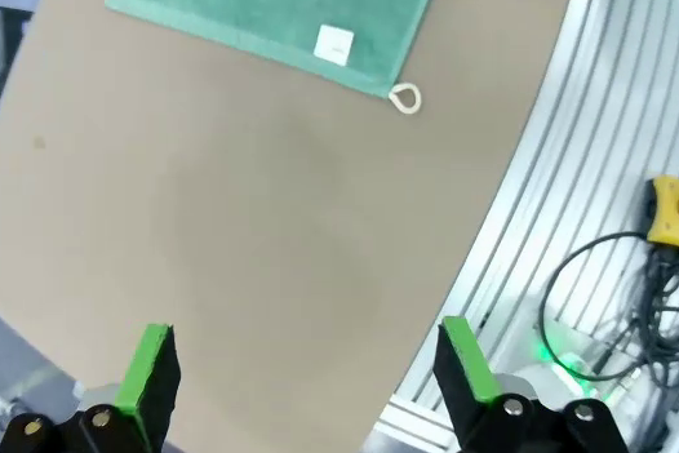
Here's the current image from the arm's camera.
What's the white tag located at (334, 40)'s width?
3.3 cm.
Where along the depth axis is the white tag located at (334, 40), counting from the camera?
43.0 cm.
